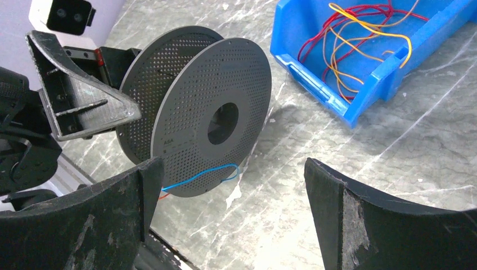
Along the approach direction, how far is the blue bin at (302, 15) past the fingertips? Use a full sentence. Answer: Moving straight along its axis, the tool tip reaches the level of the blue bin at (302, 15) after 23.4 cm.
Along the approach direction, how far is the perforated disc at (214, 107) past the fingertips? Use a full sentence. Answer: Moving straight along its axis, the tool tip reaches the level of the perforated disc at (214, 107) after 11.0 cm.
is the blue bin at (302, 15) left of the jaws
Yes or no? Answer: no
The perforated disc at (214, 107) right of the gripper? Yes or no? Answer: no
